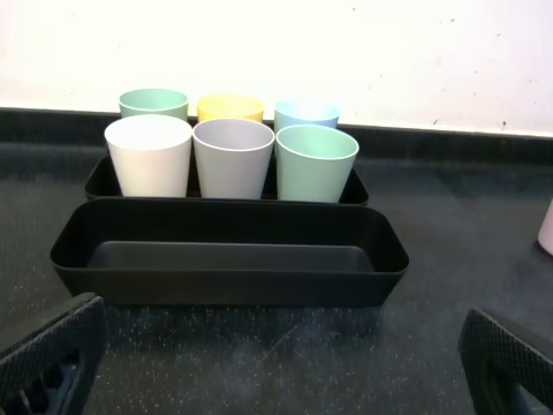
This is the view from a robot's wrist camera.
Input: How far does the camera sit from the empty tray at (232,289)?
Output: 0.277m, roughly.
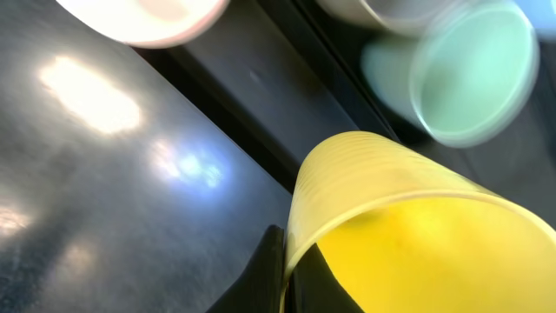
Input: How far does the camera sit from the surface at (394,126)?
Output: 0.265m, roughly.
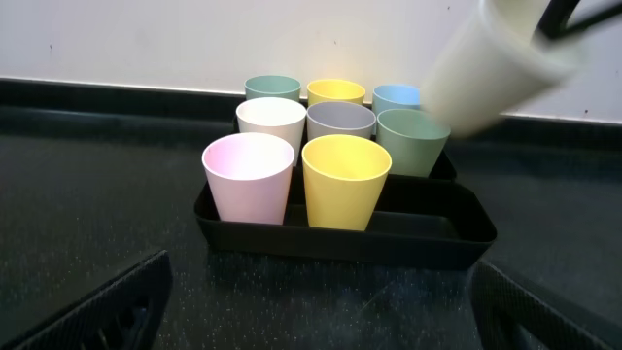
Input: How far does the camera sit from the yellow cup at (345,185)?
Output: 0.243m, roughly.
